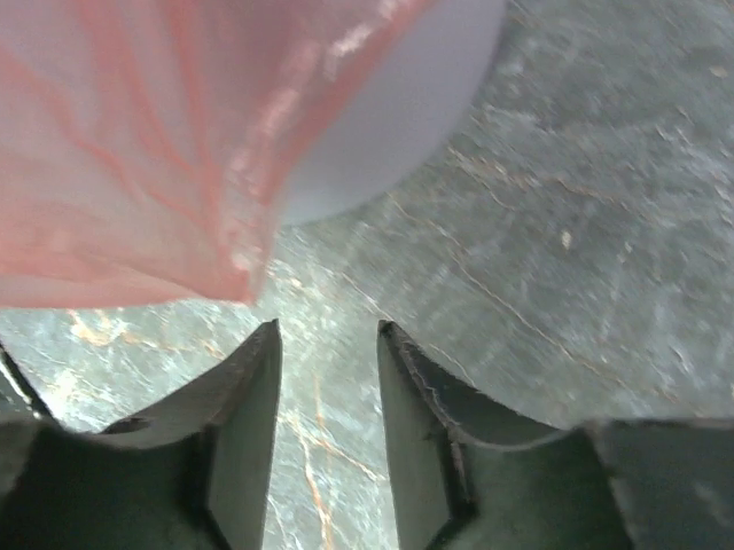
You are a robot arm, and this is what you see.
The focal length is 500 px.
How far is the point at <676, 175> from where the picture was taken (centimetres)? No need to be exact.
18 centimetres.

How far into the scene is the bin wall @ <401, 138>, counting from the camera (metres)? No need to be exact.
0.21 metres.

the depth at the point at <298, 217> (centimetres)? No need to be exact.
22 centimetres.

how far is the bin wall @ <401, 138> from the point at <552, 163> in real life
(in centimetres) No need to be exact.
6 centimetres.

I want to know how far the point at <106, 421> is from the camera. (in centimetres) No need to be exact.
24 centimetres.

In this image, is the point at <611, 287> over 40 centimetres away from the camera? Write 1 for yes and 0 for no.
0

